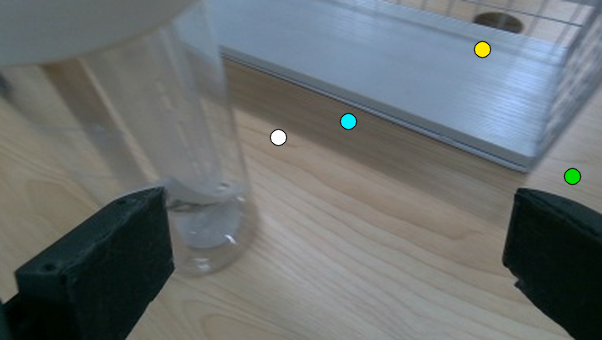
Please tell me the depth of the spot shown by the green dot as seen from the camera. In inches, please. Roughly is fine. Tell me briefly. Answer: Somewhere near 9 inches.
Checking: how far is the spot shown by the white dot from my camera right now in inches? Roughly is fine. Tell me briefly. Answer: Somewhere near 10 inches.
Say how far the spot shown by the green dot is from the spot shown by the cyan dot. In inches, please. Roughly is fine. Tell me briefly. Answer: Just about 6 inches.
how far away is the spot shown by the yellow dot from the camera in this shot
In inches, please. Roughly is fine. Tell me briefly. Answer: The camera is 12 inches from the spot shown by the yellow dot.
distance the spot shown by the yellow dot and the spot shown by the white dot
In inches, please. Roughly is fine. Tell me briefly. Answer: About 8 inches.
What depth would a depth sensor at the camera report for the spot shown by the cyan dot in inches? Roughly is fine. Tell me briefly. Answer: Its depth is about 11 inches.
